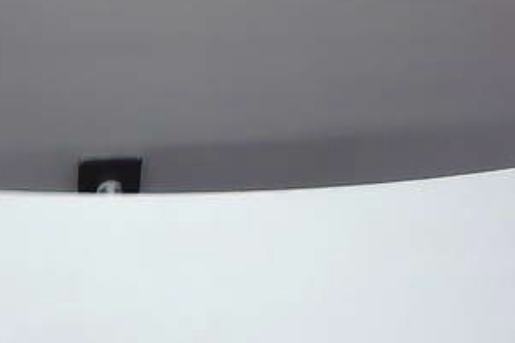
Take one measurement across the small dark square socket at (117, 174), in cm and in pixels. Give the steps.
Physical size ≈ 8.9 cm
Edges: (77, 174), (141, 174)
Size in the image = 141 - 77 = 64 px
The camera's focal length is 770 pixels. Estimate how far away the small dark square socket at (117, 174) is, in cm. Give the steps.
Depth = focal length * physical size / size in the image = 770 * 8.9 / 64 = 107.1 cm
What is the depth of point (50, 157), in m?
1.031
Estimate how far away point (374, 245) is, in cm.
58.8
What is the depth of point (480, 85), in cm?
107.4
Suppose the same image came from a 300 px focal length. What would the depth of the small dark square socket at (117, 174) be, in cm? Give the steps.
Depth = focal length * physical size / size in the image = 300 * 8.9 / 64 = 41.7 cm
